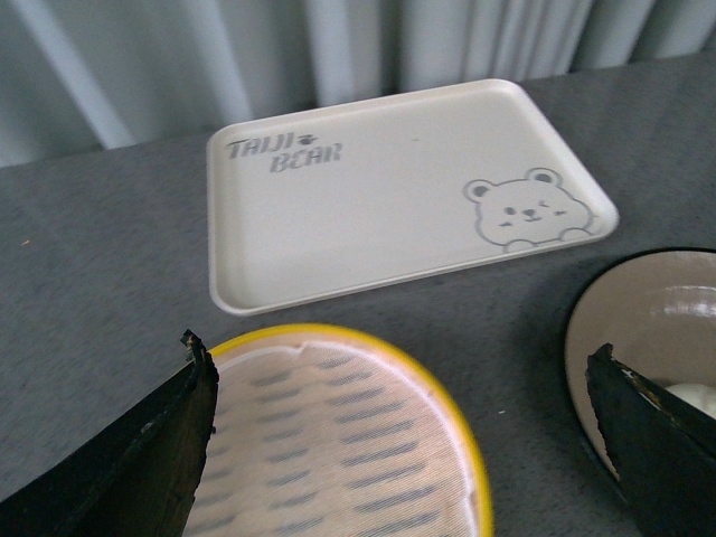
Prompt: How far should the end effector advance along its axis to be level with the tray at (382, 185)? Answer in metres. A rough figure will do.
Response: 0.39 m.

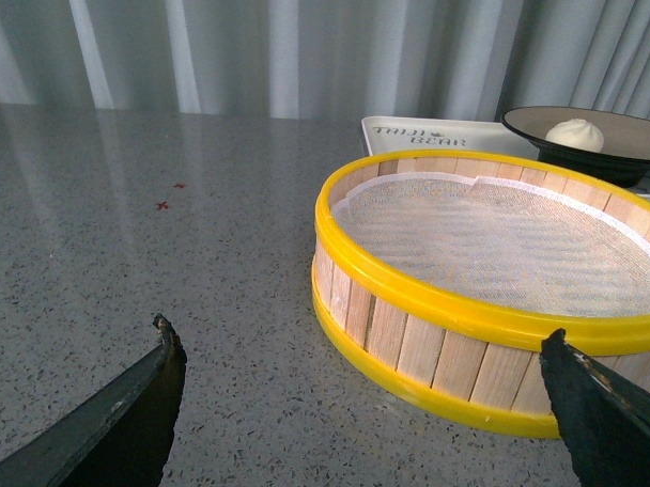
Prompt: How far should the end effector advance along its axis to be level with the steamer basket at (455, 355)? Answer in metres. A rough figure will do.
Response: 0.07 m.

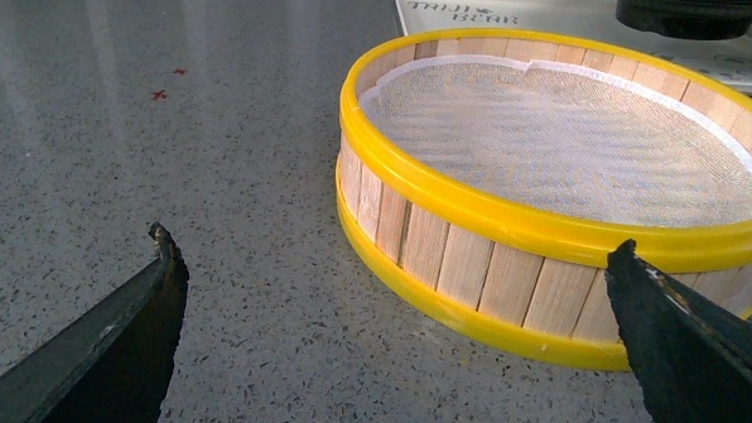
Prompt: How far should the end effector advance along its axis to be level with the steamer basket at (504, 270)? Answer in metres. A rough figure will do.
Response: 0.07 m.

